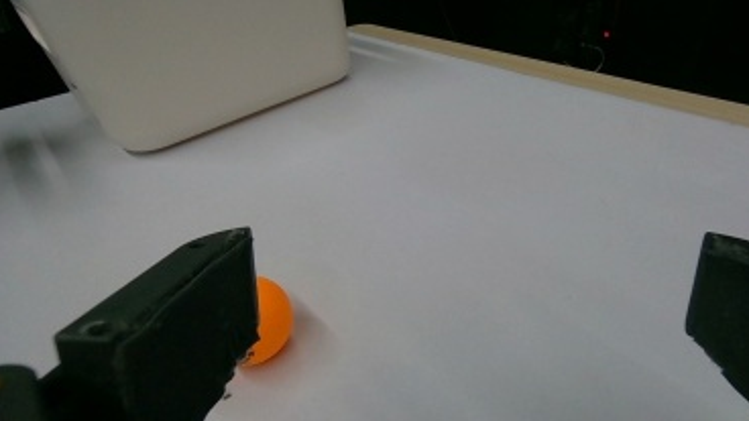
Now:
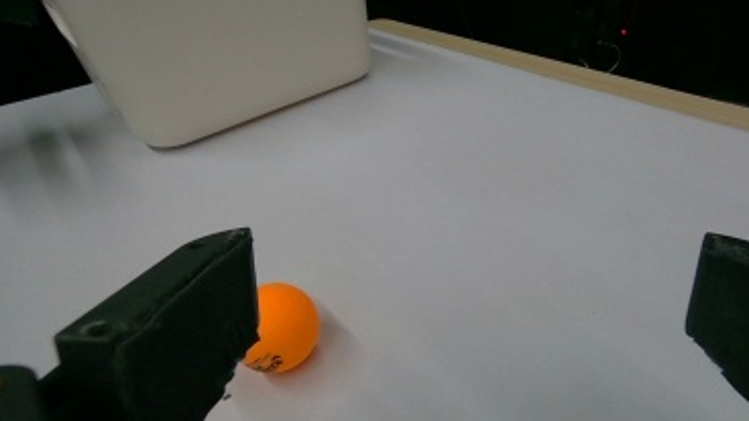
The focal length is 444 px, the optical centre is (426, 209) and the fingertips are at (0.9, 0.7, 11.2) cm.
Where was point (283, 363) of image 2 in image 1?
[255, 354]
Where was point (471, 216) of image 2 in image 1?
[452, 212]
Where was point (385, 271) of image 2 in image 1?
[364, 265]
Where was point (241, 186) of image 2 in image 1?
[221, 187]
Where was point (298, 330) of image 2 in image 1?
[273, 323]
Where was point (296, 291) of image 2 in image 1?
[271, 285]
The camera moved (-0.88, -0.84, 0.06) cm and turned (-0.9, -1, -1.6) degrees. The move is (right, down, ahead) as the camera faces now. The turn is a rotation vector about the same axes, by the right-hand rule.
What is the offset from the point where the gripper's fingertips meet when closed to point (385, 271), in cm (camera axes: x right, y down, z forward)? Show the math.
Same point in image 1: (364, 265)
Lens distortion: small
Without the rotation = (364, 265) rotated by (0.9, 1, 1.6) degrees = (371, 256)
Parallax in y = 256 − 271 = -15 px
Pixels from centre = 256 − 209 = 47 px
Depth = (focal length × move down − pixels from centre × move ahead) / parallax = (444 × (-0.84) − 47 × 0.06) / (-15) = (-372.96 − 2.82) / (-15) = -375.78 / (-15) = 25.1 cm
Right of the camera = (x − centre x) × depth / focal length = (385 − 426) × 25.1 / 444 = -2.3 cm
Down from the camera = (y − centre y) × depth / focal length = (271 − 209) × 25.1 / 444 = 3.5 cm
From the fingertips = (right, down, depth) − fingertips = (-2.3, 3.5, 25.1) − (0.9, 0.7, 11.2) = (-3.2, 2.8, 13.9) cm
Would closing now pinch that exact spot? no
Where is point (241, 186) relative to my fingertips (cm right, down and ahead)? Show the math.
Same point in image 1: (221, 187)
Lens distortion: small
Without the rotation = (221, 187) rotated by (0.9, 1, 1.6) degrees = (231, 175)
Parallax in y = 175 − 186 = -11 px
Pixels from centre = 175 − 209 = -34 px
Depth = (focal length × move down − pixels from centre × move ahead) / parallax = (444 × (-0.84) − (-34) × 0.06) / (-11) = (-372.96 − (-2.04)) / (-11) = -370.92 / (-11) = 33.7 cm
Right of the camera ≈ -14.2 cm
Down from the camera ≈ -1.8 cm
From the fingertips = (right, down, depth) − fingertips = (-14.2, -1.8, 33.7) − (0.9, 0.7, 11.2) = (-15.1, -2.5, 22.5) cm
Would closing now pinch that exact spot? no
